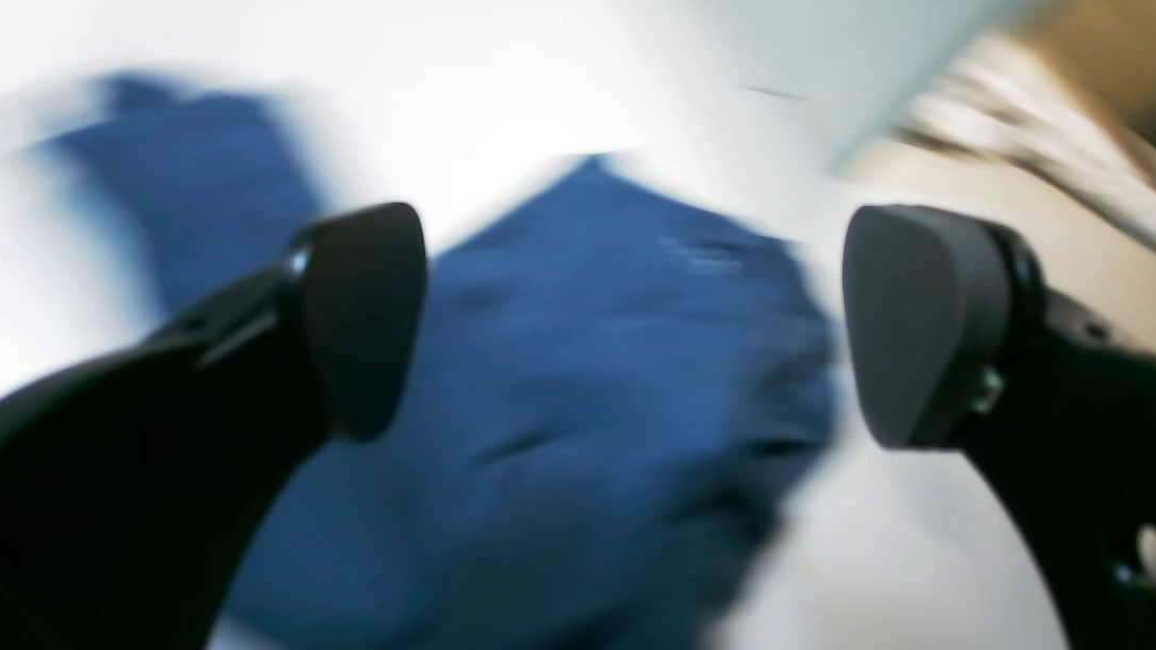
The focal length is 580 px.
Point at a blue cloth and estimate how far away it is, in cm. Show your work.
Location: (184, 156)
Opposite edges: (123, 213), (271, 113)
Span in pixels = √((271 - 123)² + (213 - 113)²) = 179 px
True span ≈ 7.4 cm
Distance from the camera = focal length · true span / span in pixels = 580 · 7.4 / 179 = 24.0 cm
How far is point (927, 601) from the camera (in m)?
0.283
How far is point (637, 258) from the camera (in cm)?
31.3
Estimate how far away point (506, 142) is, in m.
0.324
